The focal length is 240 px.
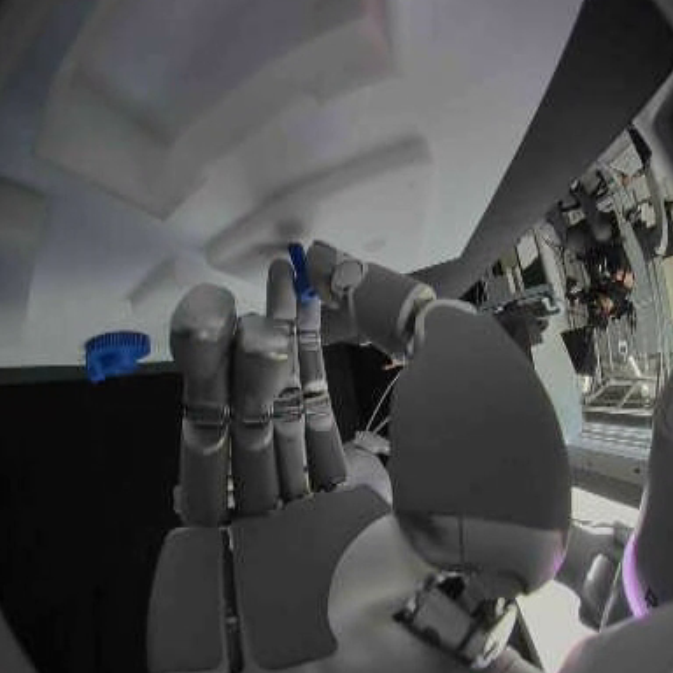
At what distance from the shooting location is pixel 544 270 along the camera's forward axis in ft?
3.083

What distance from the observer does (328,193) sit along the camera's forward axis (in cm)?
8.9

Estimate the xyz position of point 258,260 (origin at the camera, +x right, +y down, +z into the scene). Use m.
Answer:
(-0.042, -0.033, 0.123)

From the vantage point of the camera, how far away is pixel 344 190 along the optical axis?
0.292 ft

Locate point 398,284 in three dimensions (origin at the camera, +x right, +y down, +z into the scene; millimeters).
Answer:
(22, -15, 79)

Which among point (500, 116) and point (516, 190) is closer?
point (500, 116)

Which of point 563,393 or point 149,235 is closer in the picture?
point 149,235

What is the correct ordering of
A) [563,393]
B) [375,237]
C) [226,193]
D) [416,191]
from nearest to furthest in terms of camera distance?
[226,193] → [416,191] → [375,237] → [563,393]

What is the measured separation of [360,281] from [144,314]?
6.16 inches

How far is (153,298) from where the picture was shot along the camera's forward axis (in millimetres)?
123

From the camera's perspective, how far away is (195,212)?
0.266 ft

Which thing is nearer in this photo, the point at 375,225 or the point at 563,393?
the point at 375,225

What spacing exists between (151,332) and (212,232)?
0.135 metres

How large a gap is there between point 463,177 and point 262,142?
9.6 cm

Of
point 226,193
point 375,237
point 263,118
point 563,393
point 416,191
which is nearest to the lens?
point 263,118

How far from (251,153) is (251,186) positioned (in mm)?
15

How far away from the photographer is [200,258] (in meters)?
0.110

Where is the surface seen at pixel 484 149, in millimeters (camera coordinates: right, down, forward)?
(66, -69, 82)

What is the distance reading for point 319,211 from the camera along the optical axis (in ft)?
0.322

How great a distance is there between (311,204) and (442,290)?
0.323 meters

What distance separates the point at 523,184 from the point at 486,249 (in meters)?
0.118

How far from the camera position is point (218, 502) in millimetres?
70

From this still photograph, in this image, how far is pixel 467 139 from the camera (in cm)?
7.6
